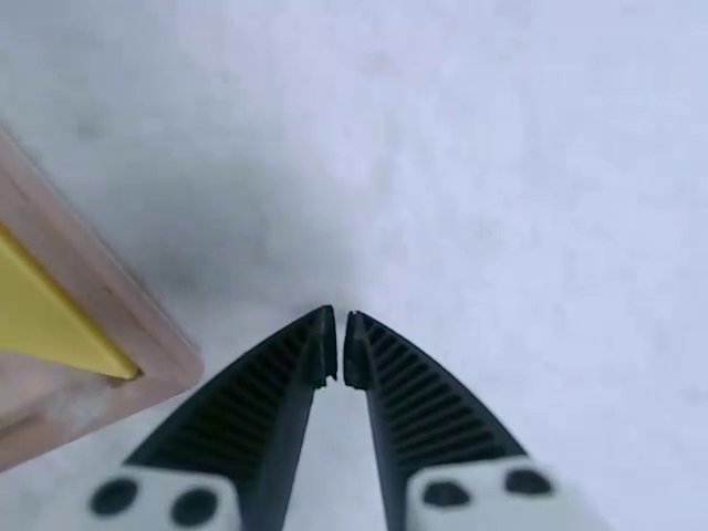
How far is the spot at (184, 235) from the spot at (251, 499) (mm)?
64 mm
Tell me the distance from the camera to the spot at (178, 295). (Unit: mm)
125 mm
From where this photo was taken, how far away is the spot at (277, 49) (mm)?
97 mm
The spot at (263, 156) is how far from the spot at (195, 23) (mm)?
28 mm
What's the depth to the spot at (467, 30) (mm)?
94 mm
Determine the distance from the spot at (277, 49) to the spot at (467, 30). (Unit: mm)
36 mm
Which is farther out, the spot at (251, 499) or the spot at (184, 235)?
The spot at (184, 235)
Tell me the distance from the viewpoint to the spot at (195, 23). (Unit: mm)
96 mm
